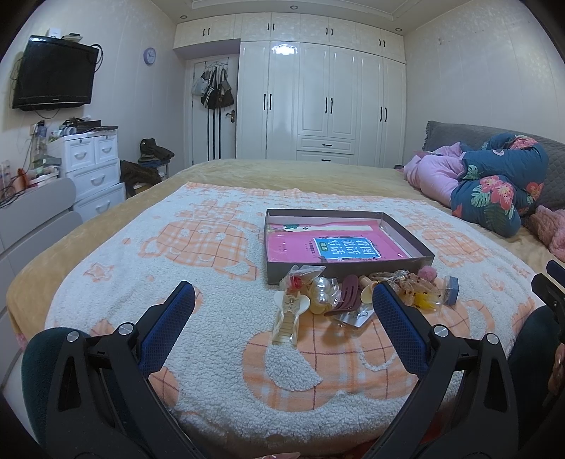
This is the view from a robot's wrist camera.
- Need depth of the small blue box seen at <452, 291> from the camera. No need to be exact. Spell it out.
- twenty-four centimetres
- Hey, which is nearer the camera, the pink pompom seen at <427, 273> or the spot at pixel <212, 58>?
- the pink pompom seen at <427, 273>
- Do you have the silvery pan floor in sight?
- nope
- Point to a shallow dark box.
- <405, 231>
